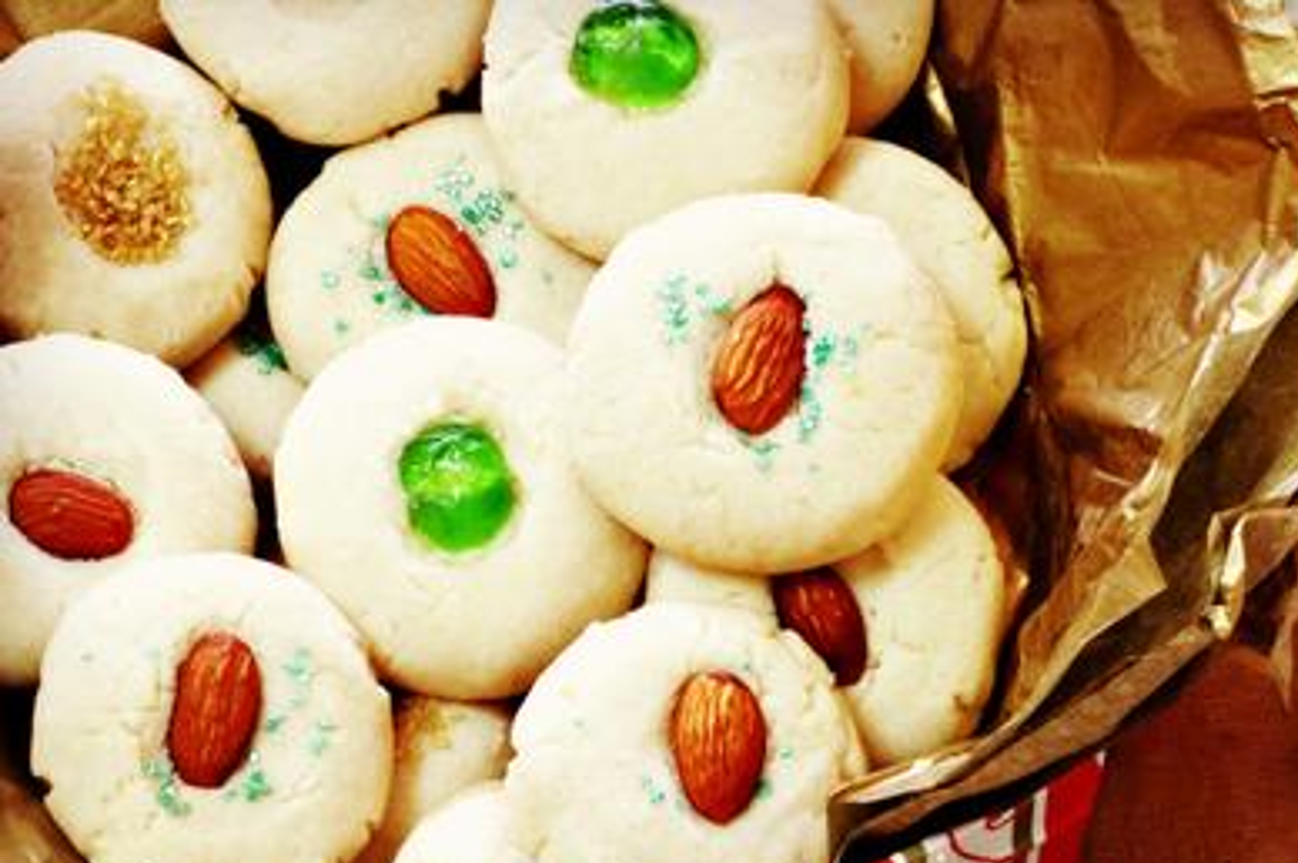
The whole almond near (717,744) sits 47 centimetres from the camera.
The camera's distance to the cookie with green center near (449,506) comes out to 49 centimetres.
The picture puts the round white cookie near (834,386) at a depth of 48 centimetres.
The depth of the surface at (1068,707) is 46 centimetres.
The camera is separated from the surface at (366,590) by 49 centimetres.
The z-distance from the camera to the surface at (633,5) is 51 centimetres.
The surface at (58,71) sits 52 centimetres from the camera.
